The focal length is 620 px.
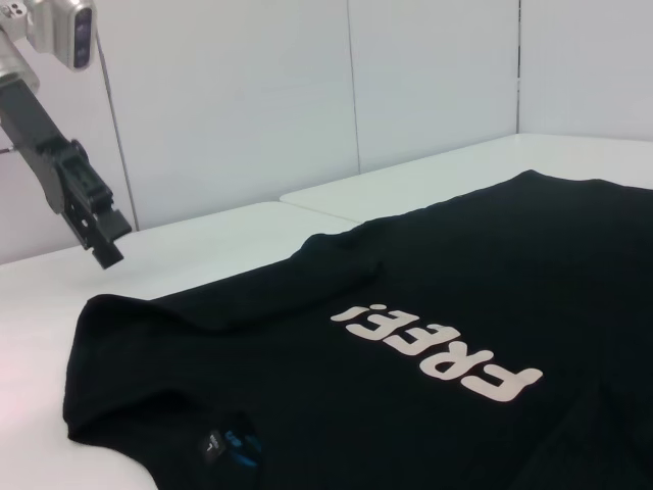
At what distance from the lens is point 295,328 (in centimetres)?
49.2

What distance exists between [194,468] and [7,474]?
0.112 metres

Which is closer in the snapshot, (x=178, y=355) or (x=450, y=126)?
(x=178, y=355)

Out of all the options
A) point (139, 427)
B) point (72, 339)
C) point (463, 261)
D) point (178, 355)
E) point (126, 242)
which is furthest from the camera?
point (126, 242)

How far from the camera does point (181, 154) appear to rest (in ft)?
2.806

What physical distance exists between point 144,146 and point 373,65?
0.410 meters

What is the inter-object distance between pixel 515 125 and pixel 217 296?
884 millimetres

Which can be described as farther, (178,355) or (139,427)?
(178,355)

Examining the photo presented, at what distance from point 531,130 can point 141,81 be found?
770 millimetres

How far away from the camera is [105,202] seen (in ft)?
1.852

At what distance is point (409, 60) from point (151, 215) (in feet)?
1.693

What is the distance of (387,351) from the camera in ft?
1.446

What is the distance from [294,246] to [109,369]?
11.63 inches

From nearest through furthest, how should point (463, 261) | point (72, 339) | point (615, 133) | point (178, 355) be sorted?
point (178, 355), point (72, 339), point (463, 261), point (615, 133)

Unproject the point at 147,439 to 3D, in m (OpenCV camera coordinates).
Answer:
(-0.108, 0.113, 0.366)

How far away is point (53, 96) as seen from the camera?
0.745 metres

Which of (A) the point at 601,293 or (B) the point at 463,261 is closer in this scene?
(A) the point at 601,293

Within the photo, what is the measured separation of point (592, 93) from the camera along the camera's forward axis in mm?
1110

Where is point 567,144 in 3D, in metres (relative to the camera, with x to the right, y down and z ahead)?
(0.423, -0.183, 1.119)

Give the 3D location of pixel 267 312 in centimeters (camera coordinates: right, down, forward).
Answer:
(-5.4, 5.6, 52.0)

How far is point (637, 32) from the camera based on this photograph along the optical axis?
40.06 inches

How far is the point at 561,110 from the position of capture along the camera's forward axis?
1.166 metres

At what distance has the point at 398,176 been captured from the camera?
1.006 metres
